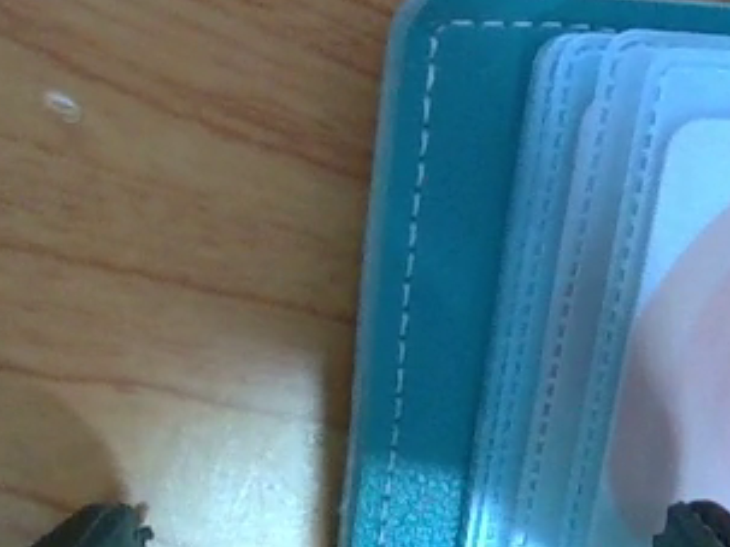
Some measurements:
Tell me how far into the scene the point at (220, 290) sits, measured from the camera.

Estimated at 92 mm.

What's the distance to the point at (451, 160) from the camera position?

About 89 mm.

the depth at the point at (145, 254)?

89 mm.

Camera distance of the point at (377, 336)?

The point at (377, 336) sits about 94 mm away.

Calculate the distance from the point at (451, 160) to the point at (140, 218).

My estimate is 29 mm.

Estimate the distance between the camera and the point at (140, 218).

About 87 mm.

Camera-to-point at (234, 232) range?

About 90 mm from the camera.

